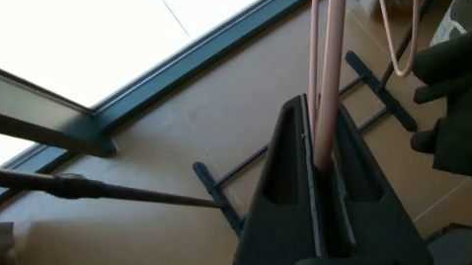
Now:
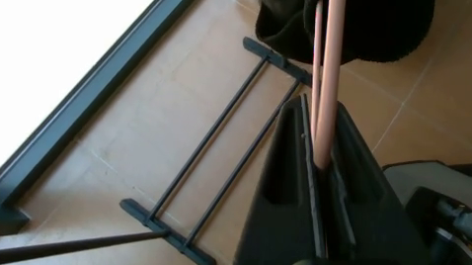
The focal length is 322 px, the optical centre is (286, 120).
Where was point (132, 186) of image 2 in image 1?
[207, 153]
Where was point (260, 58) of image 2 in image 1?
[357, 75]
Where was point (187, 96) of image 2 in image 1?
[279, 88]
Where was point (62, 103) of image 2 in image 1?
[171, 59]
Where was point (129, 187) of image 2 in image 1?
[204, 153]
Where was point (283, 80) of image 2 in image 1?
[373, 104]
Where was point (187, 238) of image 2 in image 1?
[240, 217]
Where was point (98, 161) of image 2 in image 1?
[185, 120]
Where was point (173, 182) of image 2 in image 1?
[244, 162]
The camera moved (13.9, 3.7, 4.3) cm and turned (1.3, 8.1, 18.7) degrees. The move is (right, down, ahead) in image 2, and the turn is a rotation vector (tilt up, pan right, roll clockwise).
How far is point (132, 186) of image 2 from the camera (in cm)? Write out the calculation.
Same point in image 1: (207, 153)
Lens distortion: small
Corrected for the turn = (207, 153) rotated by (-1.3, -8.1, -18.7) degrees = (174, 194)
Parallax in x = 174 - 132 = 42 px
Pixels from centre = 174 - 286 = -112 px
Depth = (focal length * move right - pixels from centre * move ahead) / parallax = (322 * 13.9 - (-112) * 4.3) / 42 = (4475.8 - (-481.6)) / 42 = 4957.4 / 42 = 118.0 cm
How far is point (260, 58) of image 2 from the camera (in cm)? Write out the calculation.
Same point in image 1: (357, 75)
Lens distortion: small
Corrected for the turn = (357, 75) rotated by (-1.3, -8.1, -18.7) degrees = (295, 70)
Parallax in x = 295 - 260 = 35 px
Pixels from centre = 295 - 286 = 9 px
Depth = (focal length * move right - pixels from centre * move ahead) / parallax = (322 * 13.9 - 9 * 4.3) / 35 = (4475.8 - 38.7) / 35 = 4437.1 / 35 = 126.8 cm
